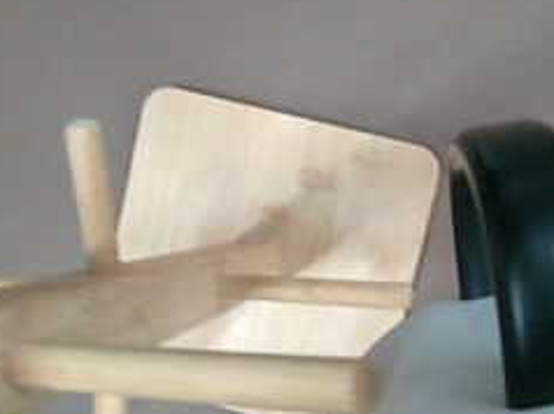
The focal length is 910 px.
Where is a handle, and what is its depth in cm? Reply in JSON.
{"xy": [529, 222], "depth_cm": 11.9}
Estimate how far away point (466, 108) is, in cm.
47.2
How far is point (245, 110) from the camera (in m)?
0.47
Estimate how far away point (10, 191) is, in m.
0.50
